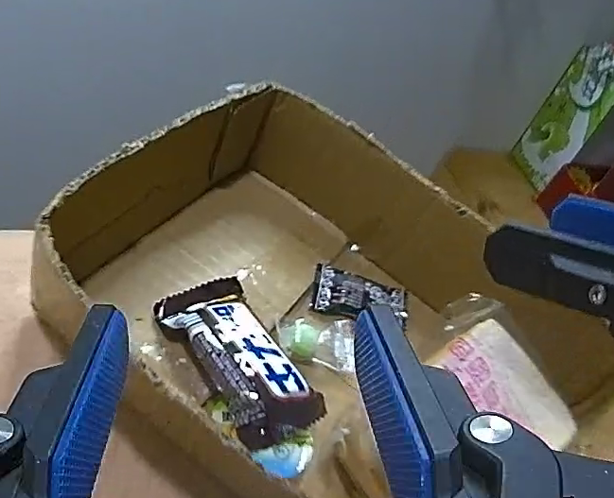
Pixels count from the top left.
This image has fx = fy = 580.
distance camera to the surface at [156, 313] (cm): 24.8
the surface at [225, 102] to the small pale green sweet at [304, 336] dist (cm): 11.9
viewer distance to the open brown cardboard box at [147, 166] (cm): 24.5
the small black printed snack packet at [353, 291] distance to camera (cm): 30.0
the small pale green sweet at [304, 336] camera distance (cm): 27.6
farther from camera (the surface at [213, 199] vs the surface at [134, 52]): surface at [134, 52]
